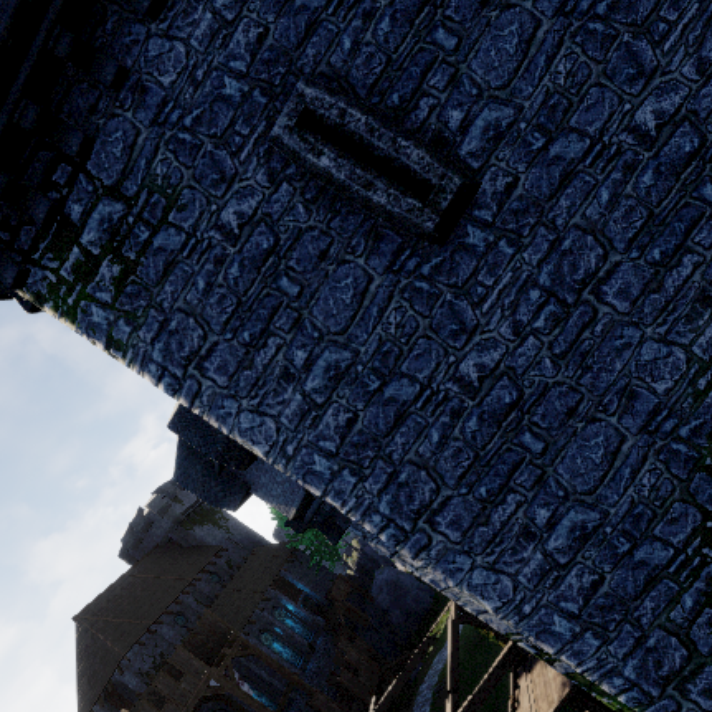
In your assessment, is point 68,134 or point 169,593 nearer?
point 68,134

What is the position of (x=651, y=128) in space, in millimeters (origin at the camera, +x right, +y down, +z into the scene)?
(3356, -2585, 5641)

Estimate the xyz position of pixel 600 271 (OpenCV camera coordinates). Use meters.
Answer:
(2.88, -1.00, 5.98)

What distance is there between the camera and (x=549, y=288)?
20.1 feet

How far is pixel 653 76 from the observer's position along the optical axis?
5.56m

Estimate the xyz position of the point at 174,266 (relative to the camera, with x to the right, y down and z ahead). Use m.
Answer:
(-2.36, -1.19, 7.05)

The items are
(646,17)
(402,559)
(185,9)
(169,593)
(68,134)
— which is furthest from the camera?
(169,593)

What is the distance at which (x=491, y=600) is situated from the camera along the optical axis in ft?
22.7

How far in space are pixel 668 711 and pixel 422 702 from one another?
31259mm

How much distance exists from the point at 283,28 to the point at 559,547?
23.7ft

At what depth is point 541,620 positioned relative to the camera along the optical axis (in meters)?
6.75

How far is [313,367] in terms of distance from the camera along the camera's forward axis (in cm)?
686

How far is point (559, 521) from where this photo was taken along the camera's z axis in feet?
21.3

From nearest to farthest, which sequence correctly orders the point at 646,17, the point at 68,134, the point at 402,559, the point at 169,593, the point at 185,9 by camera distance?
the point at 646,17
the point at 185,9
the point at 68,134
the point at 402,559
the point at 169,593

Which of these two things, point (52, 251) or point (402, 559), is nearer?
point (52, 251)

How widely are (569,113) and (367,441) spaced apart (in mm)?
4638

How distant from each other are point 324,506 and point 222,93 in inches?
347

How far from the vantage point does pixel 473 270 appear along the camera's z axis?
6272 millimetres

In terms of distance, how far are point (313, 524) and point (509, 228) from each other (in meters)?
10.1

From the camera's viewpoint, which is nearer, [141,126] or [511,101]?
[511,101]

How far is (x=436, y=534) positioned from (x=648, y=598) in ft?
8.70

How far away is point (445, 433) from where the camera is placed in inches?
261

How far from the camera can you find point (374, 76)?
6.18 meters
